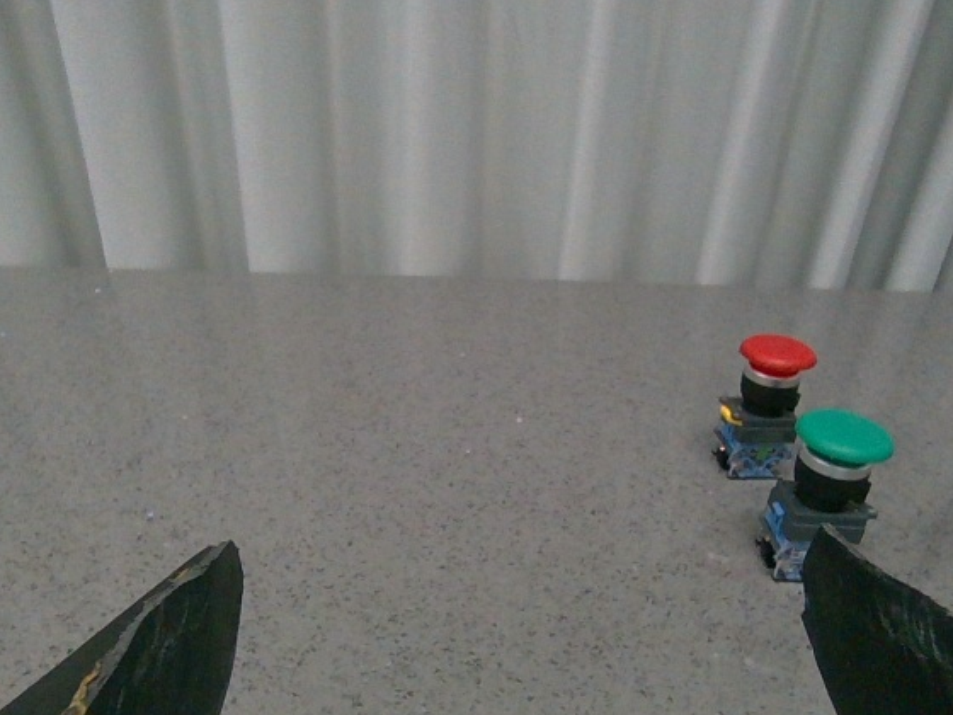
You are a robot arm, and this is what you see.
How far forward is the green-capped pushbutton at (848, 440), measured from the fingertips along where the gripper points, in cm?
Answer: 15.8 centimeters.
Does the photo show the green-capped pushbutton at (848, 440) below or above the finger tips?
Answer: The green-capped pushbutton at (848, 440) appears above the finger tips in the photo.
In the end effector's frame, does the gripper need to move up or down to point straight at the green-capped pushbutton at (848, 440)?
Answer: Go down.
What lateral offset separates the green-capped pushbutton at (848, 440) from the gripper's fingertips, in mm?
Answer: Should be 156 millimeters right.
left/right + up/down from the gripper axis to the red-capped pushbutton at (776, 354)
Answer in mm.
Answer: Move the gripper 162 millimeters right and 79 millimeters down.
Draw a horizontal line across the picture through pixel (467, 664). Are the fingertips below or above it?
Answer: The fingertips appear above pixel (467, 664) in the picture.
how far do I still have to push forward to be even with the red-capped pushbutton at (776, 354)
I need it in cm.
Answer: About 24.2 centimeters.
